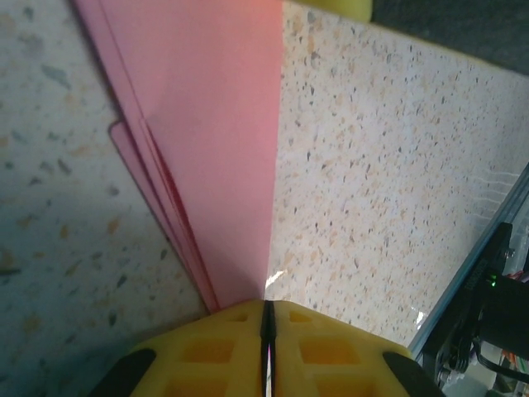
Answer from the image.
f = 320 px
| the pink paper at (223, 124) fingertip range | 5.6 centimeters |
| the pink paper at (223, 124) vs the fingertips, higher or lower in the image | higher |
